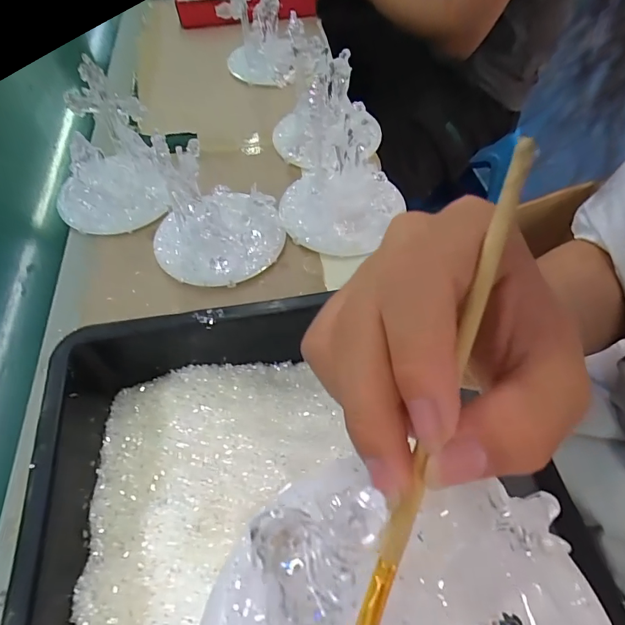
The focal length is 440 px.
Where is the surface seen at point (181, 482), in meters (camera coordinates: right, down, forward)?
(-0.079, 0.103, 0.266)

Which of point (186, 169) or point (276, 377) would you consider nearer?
point (276, 377)

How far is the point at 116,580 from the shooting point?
234mm

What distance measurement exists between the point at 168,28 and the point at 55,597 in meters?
0.823

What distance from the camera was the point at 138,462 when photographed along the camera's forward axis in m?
0.279

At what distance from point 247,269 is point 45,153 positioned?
0.567 metres

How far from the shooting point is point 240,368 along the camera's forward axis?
12.81 inches

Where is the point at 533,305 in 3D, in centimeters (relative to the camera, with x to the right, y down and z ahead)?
(7.3, -0.2, 14.4)

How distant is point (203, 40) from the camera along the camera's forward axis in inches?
28.65

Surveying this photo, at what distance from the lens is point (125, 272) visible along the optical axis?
43.2cm

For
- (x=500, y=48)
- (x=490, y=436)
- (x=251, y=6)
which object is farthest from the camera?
(x=500, y=48)

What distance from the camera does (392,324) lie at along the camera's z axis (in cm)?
12.1

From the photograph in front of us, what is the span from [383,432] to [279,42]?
0.683 meters

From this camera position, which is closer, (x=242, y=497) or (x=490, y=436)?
(x=490, y=436)

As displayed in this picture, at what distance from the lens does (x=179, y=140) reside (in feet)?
1.863

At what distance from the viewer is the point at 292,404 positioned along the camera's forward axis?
31.2cm

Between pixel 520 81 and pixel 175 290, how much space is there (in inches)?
31.26

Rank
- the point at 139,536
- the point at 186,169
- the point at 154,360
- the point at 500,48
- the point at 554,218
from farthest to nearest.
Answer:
the point at 554,218 > the point at 500,48 > the point at 186,169 > the point at 154,360 > the point at 139,536

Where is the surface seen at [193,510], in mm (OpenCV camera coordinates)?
(-68, 114, 254)

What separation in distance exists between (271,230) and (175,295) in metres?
0.114

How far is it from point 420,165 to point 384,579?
0.849 metres

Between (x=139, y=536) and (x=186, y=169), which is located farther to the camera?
(x=186, y=169)

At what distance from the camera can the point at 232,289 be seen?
0.414m
